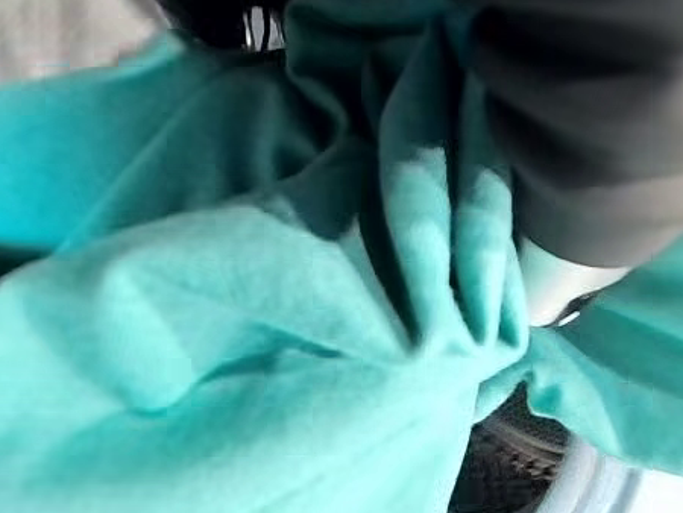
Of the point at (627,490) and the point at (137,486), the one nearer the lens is the point at (137,486).
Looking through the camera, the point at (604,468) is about twenty-three centimetres away.
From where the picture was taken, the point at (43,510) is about eight centimetres away.
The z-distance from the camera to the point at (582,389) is nine centimetres.
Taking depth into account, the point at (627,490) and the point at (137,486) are twenty-four centimetres apart.
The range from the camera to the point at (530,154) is six centimetres.
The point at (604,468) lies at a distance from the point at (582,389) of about eighteen centimetres.
